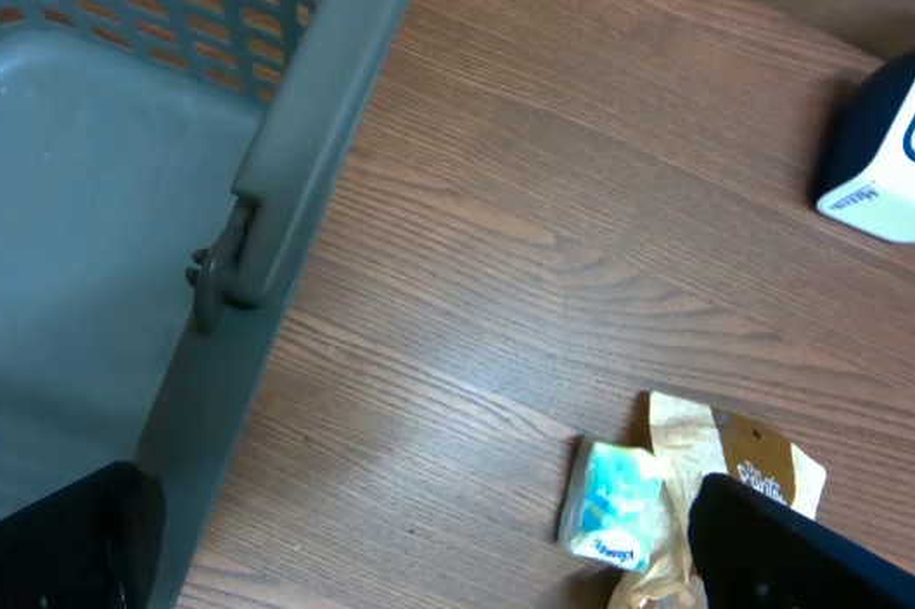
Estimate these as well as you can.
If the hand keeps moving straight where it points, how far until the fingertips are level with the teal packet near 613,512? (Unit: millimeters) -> Estimated 185 millimeters.
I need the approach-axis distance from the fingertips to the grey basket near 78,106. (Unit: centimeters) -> 29.5 centimeters from the fingertips.
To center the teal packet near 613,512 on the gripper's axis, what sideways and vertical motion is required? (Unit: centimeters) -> Go 12.1 centimeters right and 20.2 centimeters down.
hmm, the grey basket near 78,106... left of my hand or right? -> Left, as far as I can tell.
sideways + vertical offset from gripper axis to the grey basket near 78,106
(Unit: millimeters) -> Move 214 millimeters left and 27 millimeters up.
